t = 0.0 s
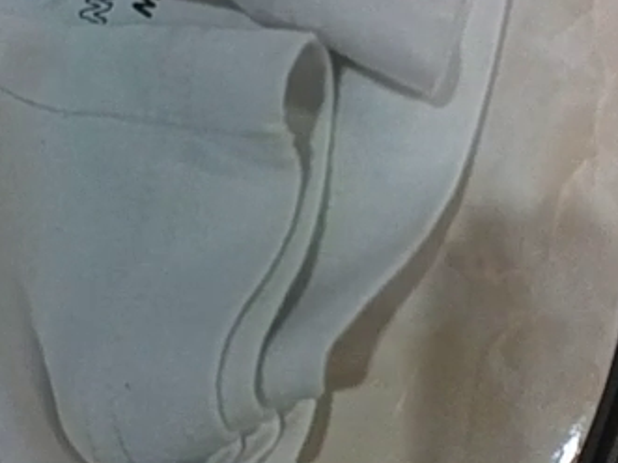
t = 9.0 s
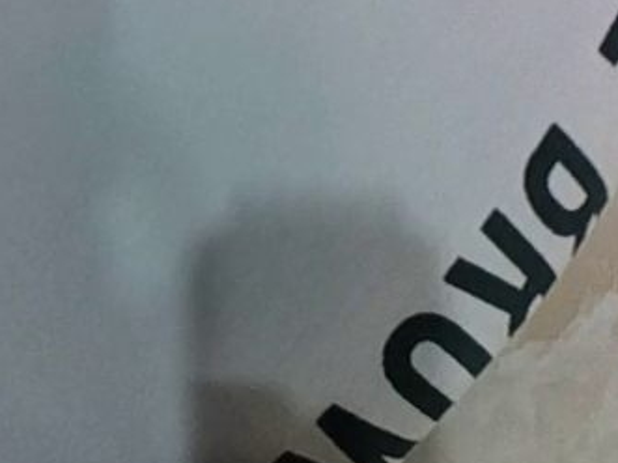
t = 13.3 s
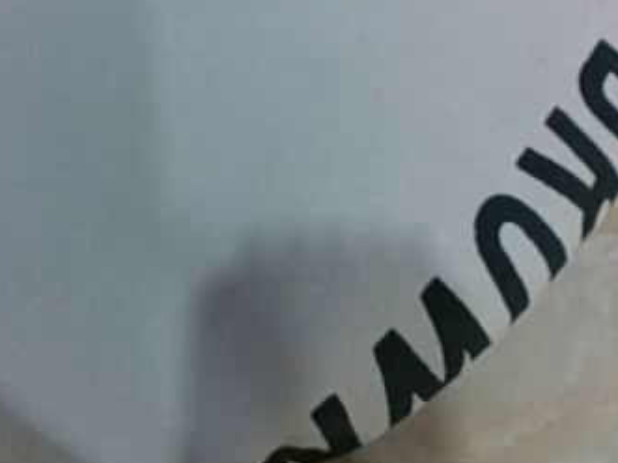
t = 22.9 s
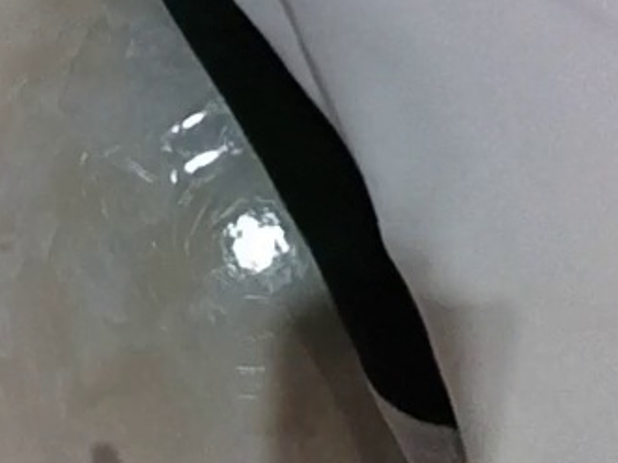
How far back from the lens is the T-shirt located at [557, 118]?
Approximately 107 mm.
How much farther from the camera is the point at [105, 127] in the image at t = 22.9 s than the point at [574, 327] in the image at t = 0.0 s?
49 mm.
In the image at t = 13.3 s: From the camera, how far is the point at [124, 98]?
Approximately 97 mm.
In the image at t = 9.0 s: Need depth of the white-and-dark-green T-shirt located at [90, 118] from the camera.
Approximately 97 mm.
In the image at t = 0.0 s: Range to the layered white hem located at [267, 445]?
Approximately 98 mm.
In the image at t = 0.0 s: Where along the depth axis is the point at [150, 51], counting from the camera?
Approximately 111 mm.
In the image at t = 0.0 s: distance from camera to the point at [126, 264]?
Approximately 106 mm.
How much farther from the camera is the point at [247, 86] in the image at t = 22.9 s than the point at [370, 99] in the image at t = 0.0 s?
46 mm.
